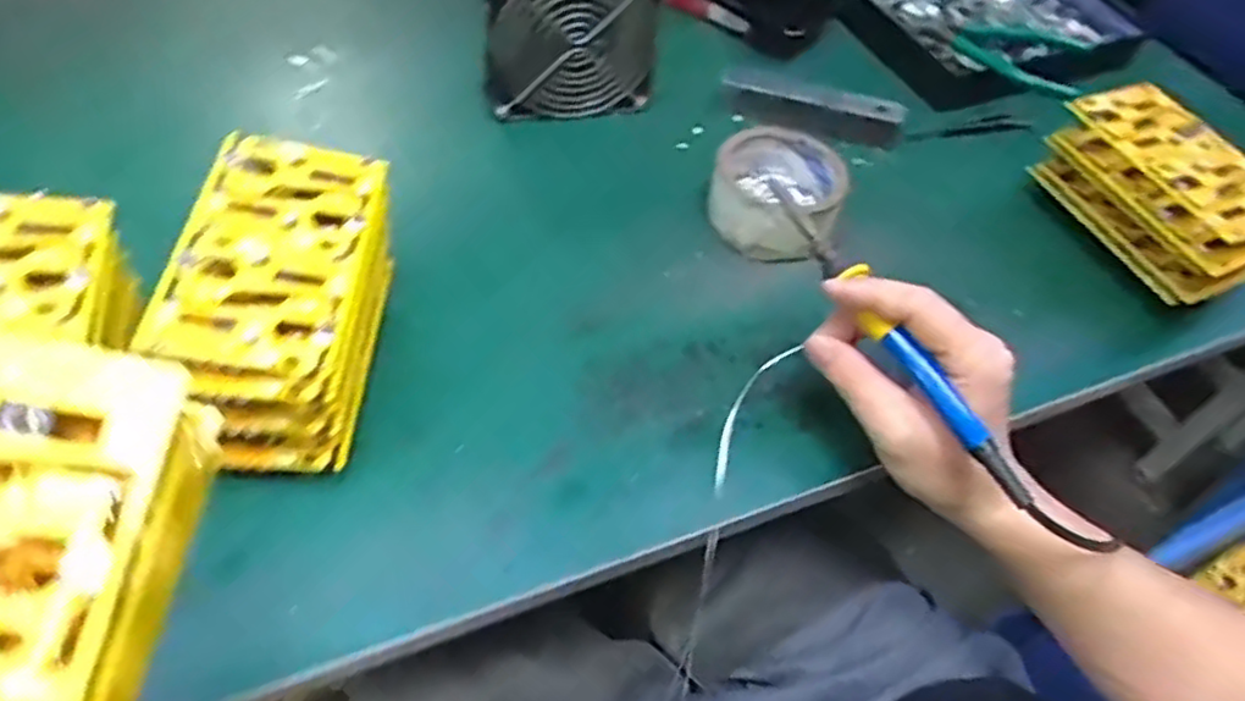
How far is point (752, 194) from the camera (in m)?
0.526
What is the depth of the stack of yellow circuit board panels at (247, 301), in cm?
40.1
